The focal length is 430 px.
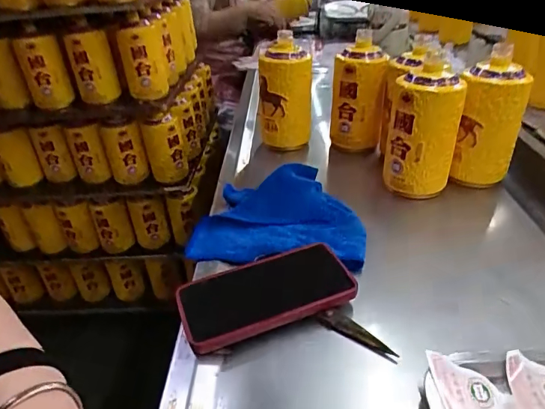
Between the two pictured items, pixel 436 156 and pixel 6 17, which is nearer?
pixel 436 156

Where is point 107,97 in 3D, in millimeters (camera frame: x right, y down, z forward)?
(-364, -235, 939)

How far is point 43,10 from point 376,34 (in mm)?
745

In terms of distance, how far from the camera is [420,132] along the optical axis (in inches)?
21.64

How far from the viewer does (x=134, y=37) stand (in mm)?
865

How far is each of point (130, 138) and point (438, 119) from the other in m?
0.684

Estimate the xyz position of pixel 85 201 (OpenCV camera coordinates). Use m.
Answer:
(-0.465, -0.008, 1.061)

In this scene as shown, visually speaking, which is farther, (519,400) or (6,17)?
(6,17)

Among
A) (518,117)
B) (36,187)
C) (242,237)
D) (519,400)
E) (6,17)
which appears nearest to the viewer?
(519,400)

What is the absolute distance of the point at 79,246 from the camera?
1.142 metres

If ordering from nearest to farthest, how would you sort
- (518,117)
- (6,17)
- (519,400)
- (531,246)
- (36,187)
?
(519,400) → (518,117) → (531,246) → (6,17) → (36,187)

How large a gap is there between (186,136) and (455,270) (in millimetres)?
722

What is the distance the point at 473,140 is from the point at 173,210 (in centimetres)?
73.3

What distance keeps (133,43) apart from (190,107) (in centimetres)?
24.7

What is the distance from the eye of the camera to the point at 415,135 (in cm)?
55.8

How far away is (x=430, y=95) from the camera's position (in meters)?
0.531

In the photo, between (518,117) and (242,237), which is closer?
(242,237)

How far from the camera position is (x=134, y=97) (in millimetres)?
932

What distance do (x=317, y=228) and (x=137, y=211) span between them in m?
0.696

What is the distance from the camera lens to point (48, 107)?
0.943m

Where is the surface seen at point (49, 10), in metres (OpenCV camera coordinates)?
(-0.439, -0.382, 0.840)

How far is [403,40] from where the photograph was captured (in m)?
1.145

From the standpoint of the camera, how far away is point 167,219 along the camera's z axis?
111.5 centimetres
